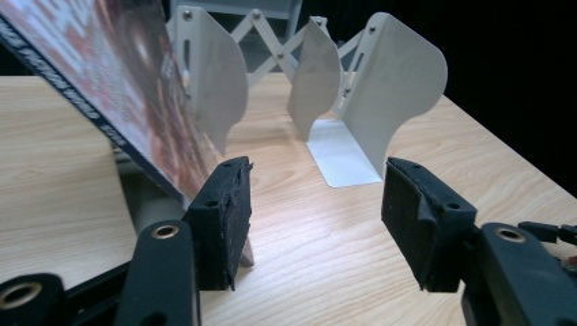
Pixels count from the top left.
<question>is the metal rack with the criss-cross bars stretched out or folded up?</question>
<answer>stretched out</answer>
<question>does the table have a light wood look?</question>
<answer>yes, the tabletop has a light wood grain.</answer>
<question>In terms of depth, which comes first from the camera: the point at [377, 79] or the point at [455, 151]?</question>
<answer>the point at [377, 79]</answer>
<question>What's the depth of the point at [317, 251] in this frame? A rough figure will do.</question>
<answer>302 mm</answer>
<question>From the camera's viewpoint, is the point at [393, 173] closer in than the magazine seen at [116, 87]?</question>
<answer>yes</answer>
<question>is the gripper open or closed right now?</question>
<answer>the gripper is open, with a gap between its fingers.</answer>
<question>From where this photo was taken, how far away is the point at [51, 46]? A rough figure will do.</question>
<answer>99 mm</answer>
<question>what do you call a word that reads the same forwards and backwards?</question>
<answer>a palindrome</answer>
